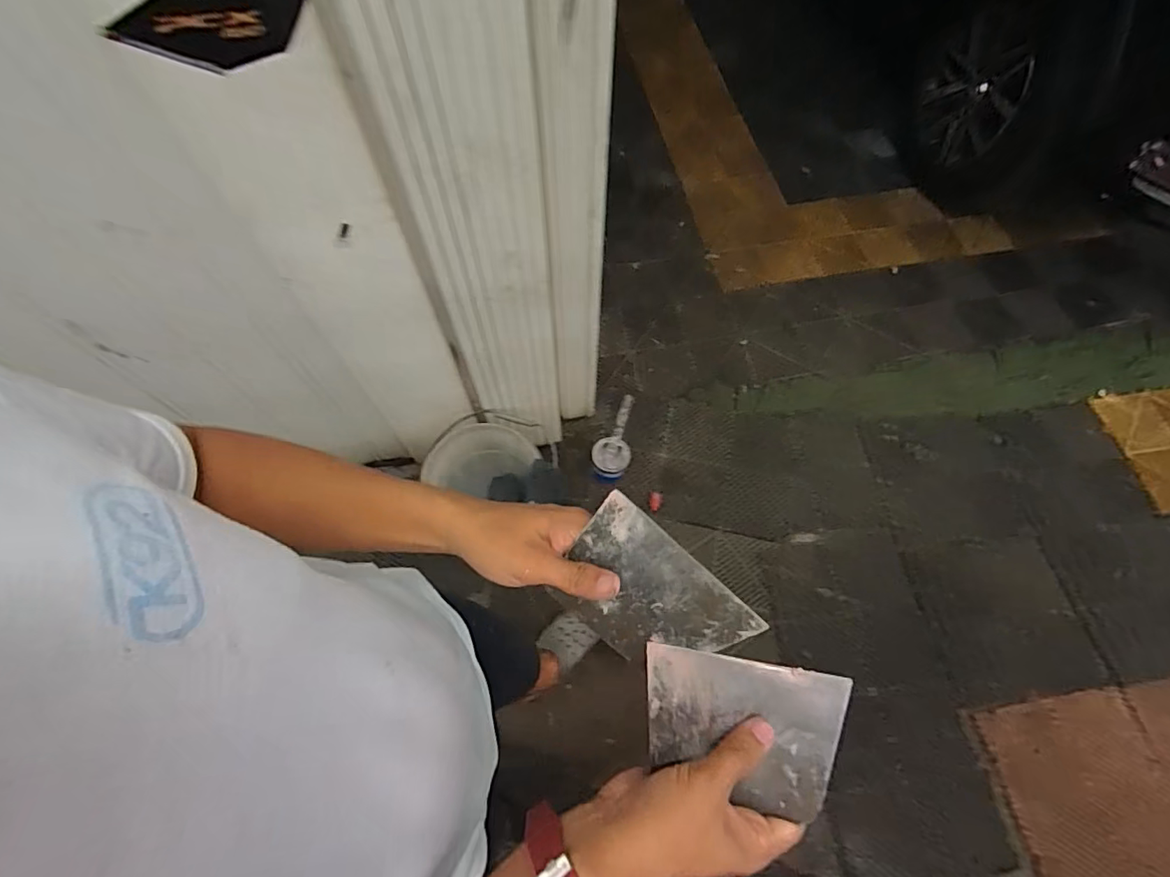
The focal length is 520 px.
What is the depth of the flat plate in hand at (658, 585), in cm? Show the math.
Edges: (607, 495), (759, 634)
Physical span ≈ 15.0 cm
Span in the image = sqrt((759 - 607)^2 + (634 - 495)^2) = 206 px
Distance from the camera = focal length * physical span / span in the image = 520 * 15.0 / 206 = 37.9 cm
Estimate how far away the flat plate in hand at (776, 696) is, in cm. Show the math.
Edges: (647, 707), (837, 751)
Physical span ≈ 14.0 cm
Span in the image = sqrt((837 - 647)^2 + (751 - 707)^2) = 195 px
Distance from the camera = focal length * physical span / span in the image = 520 * 14.0 / 195 = 37.3 cm
